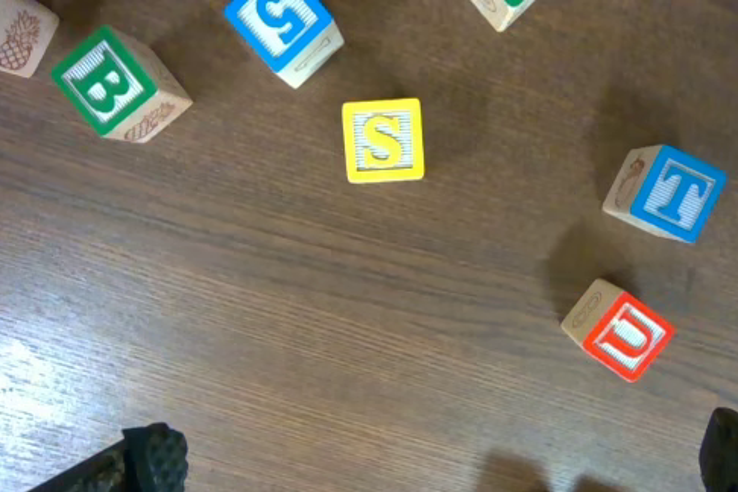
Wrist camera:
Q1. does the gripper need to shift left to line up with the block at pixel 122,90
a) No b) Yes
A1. b) Yes

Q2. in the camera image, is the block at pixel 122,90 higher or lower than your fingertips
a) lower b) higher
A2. b) higher

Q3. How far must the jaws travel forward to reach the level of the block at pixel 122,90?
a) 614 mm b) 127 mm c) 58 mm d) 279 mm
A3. b) 127 mm

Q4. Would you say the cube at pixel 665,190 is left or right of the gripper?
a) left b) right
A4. b) right

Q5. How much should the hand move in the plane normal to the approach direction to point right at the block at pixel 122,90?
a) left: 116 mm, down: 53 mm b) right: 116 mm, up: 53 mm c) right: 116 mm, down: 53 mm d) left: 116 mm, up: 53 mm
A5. d) left: 116 mm, up: 53 mm

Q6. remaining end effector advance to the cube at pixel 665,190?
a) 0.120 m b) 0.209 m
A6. a) 0.120 m

